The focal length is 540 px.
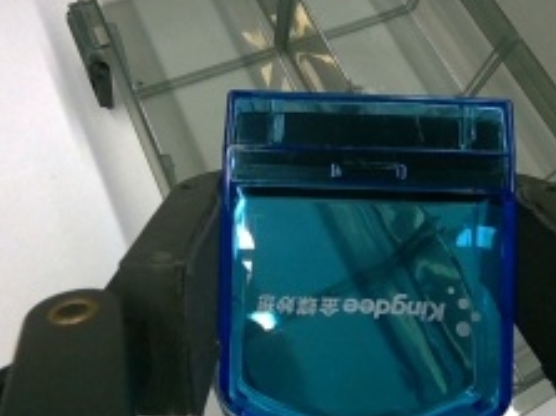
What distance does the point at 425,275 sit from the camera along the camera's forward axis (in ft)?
0.267

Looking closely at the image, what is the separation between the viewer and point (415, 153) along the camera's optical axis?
83mm

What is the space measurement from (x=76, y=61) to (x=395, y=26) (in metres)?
0.131

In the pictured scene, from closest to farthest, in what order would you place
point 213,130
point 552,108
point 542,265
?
point 542,265 → point 552,108 → point 213,130

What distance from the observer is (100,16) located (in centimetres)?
17.0

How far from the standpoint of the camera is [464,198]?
0.268ft

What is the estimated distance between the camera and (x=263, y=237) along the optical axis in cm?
8.5

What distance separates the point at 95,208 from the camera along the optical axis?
0.630 ft

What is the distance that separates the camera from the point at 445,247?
81 mm

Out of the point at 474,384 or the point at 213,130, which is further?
the point at 213,130

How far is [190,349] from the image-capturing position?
0.072 metres

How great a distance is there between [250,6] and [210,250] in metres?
0.170

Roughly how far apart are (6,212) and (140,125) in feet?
0.203

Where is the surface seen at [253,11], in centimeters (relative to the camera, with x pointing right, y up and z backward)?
(-1.0, 8.2, -22.4)

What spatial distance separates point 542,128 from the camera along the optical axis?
0.196 metres

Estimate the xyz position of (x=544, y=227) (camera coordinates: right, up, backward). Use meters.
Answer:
(0.039, -0.003, -0.077)

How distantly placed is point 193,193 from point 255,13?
0.154 meters

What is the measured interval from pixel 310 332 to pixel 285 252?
12 millimetres

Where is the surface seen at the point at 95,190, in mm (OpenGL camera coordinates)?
(-63, 6, -194)

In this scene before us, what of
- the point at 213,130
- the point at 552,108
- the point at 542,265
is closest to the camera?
the point at 542,265

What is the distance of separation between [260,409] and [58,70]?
0.563ft

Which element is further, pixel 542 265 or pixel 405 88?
pixel 405 88
